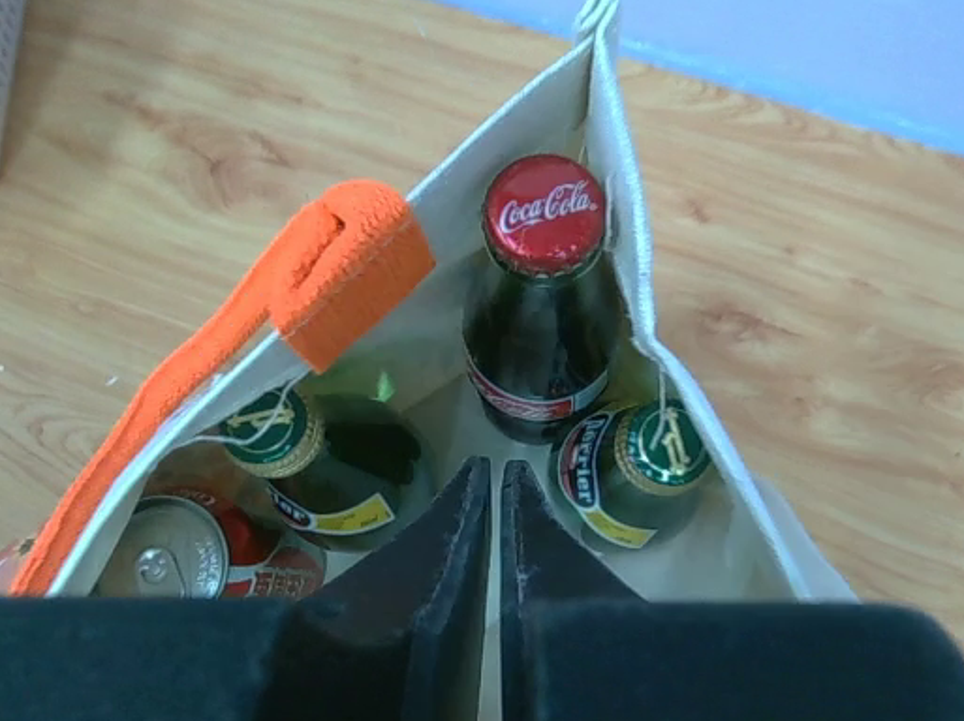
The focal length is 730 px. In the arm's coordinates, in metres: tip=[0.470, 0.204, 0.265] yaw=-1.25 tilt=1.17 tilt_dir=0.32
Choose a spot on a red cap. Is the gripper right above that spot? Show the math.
Red cap: pixel (544, 207)
Where the gripper would land: (514, 557)
Offset right in the image ≈ 0.010 m
Offset up in the image ≈ 0.058 m
Image right, in the arm's axes = (cos(yaw), sin(yaw)) = (cos(-1.25), sin(-1.25)) = (0.315, -0.949)
Image up, in the arm's axes = (-sin(yaw), cos(yaw)) = (0.949, 0.315)
Move = offset right * image right + offset up * image up = 0.010 * (0.315, -0.949) + 0.058 * (0.949, 0.315) = (0.058, 0.009) m
Goal = tip + move = (0.470, 0.204) + (0.058, 0.009) = (0.528, 0.213) m
Length of the move = sqrt(0.058^2 + 0.009^2) = 0.059 m
Lined up (within 0.02 m)? 0.059 >= 0.02, so no
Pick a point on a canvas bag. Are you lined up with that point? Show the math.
Canvas bag: pixel (568, 106)
Where the gripper would land: (514, 557)
Offset right in the image ≈ 0.015 m
Offset up in the image ≈ 0.081 m
Image right, in the arm's axes = (cos(yaw), sin(yaw)) = (cos(-1.25), sin(-1.25)) = (0.315, -0.949)
Image up, in the arm's axes = (-sin(yaw), cos(yaw)) = (0.949, 0.315)
Move = offset right * image right + offset up * image up = 0.015 * (0.315, -0.949) + 0.081 * (0.949, 0.315) = (0.082, 0.011) m
Goal = tip + move = (0.470, 0.204) + (0.082, 0.011) = (0.552, 0.215) m
Length of the move = sqrt(0.082^2 + 0.011^2) = 0.083 m
Lined up (within 0.02 m)? 0.083 >= 0.02, so no
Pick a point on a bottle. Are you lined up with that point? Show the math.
Bottle: pixel (598, 481)
Where the gripper would land: (514, 557)
Offset right in the image ≈ 0.031 m
Offset up in the image ≈ 0.018 m
Image right, in the arm's axes = (cos(yaw), sin(yaw)) = (cos(-1.25), sin(-1.25)) = (0.315, -0.949)
Image up, in the arm's axes = (-sin(yaw), cos(yaw)) = (0.949, 0.315)
Move = offset right * image right + offset up * image up = 0.031 * (0.315, -0.949) + 0.018 * (0.949, 0.315) = (0.027, -0.024) m
Goal = tip + move = (0.470, 0.204) + (0.027, -0.024) = (0.497, 0.180) m
Length of the move = sqrt(0.027^2 + (-0.024)^2) = 0.036 m
Lined up (within 0.02 m)? 0.036 >= 0.02, so no
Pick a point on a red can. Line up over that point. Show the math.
Red can: pixel (188, 541)
Where the gripper would land: (514, 557)
Offset right in the image ≈ -0.119 m
Offset up in the image ≈ -0.002 m
Image right, in the arm's axes = (cos(yaw), sin(yaw)) = (cos(-1.25), sin(-1.25)) = (0.315, -0.949)
Image up, in the arm's axes = (-sin(yaw), cos(yaw)) = (0.949, 0.315)
Move = offset right * image right + offset up * image up = -0.119 * (0.315, -0.949) + (-0.002) * (0.949, 0.315) = (-0.039, 0.112) m
Goal = tip + move = (0.470, 0.204) + (-0.039, 0.112) = (0.431, 0.316) m
Length of the move = sqrt((-0.039)^2 + 0.112^2) = 0.119 m
Lined up to begin with (within 0.02 m)? 0.119 >= 0.02, so no
